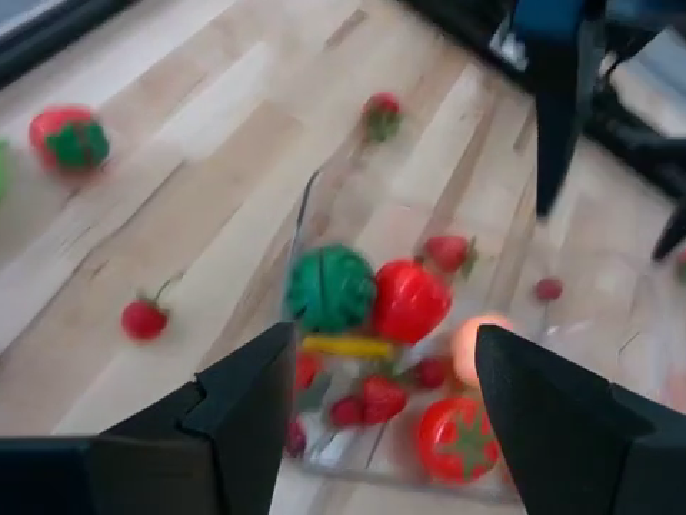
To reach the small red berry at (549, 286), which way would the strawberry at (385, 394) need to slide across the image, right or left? Right
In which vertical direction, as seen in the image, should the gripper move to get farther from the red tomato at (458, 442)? Up
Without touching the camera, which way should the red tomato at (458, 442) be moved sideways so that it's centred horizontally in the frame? Left
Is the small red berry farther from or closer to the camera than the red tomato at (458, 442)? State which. Farther
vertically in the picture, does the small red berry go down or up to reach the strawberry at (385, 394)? Down
